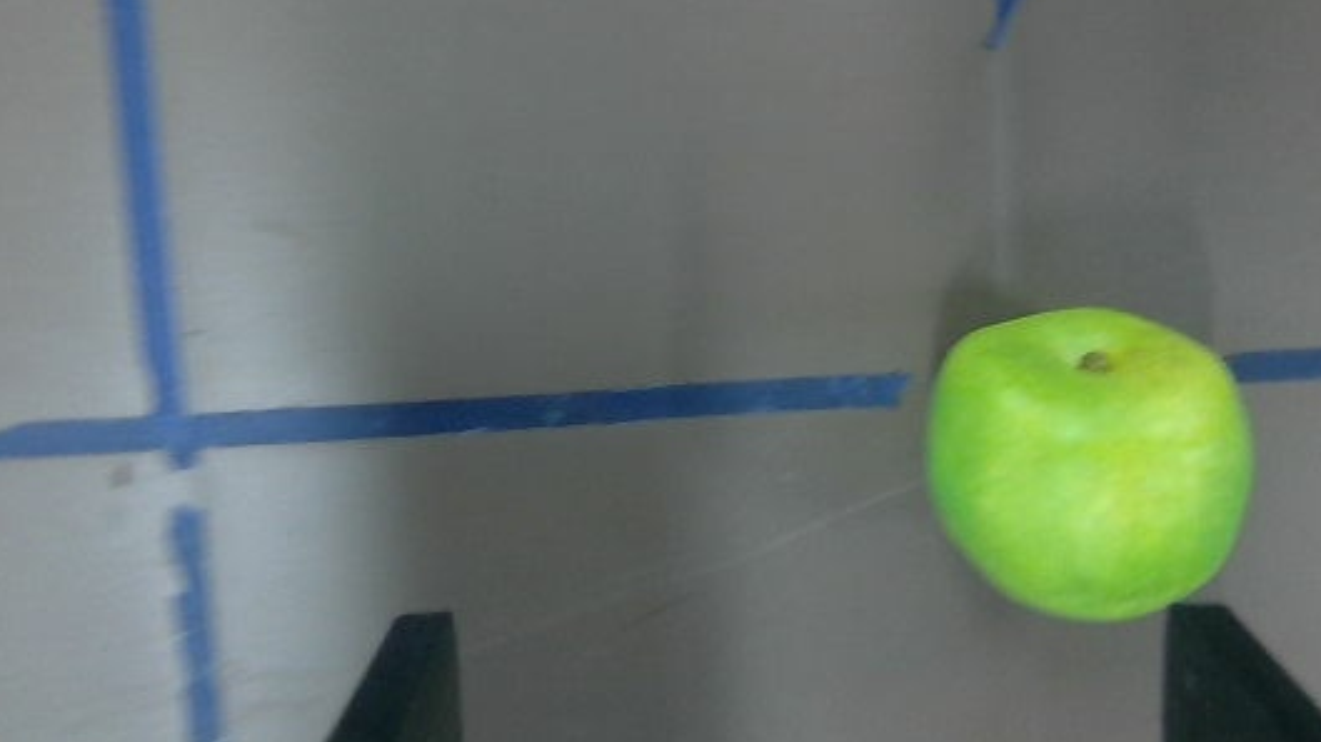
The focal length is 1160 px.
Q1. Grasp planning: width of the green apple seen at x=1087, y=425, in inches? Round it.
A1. 3 in

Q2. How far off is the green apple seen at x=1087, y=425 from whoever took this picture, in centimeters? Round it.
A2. 28 cm

